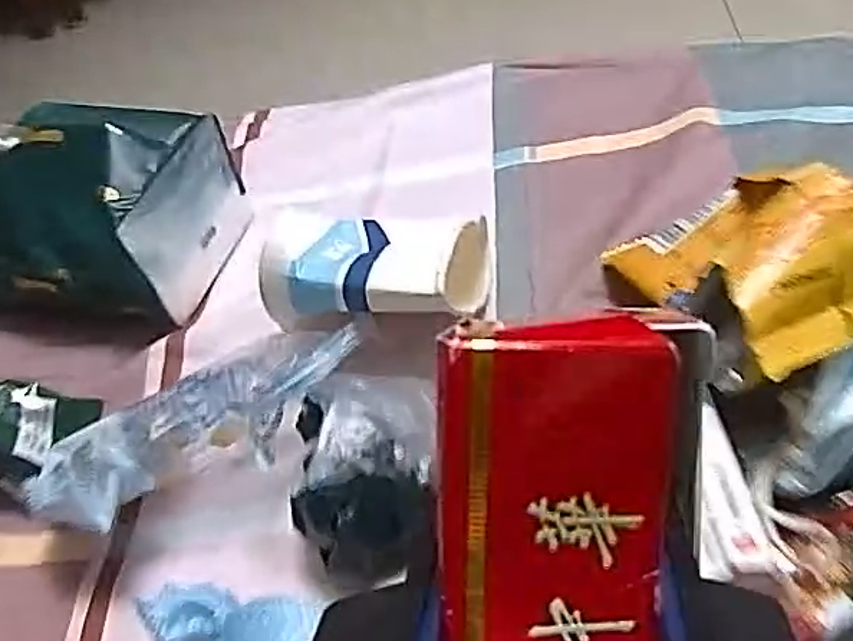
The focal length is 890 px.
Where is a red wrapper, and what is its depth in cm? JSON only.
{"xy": [557, 414], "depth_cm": 10.1}
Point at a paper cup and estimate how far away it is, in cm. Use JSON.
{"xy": [319, 266], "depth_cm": 33.9}
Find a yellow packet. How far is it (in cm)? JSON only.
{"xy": [822, 259], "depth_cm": 27.4}
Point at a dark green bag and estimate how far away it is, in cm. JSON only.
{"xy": [111, 214], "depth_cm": 37.1}
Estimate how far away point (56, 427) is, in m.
0.330
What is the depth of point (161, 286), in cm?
38.3
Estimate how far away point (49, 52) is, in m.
2.061
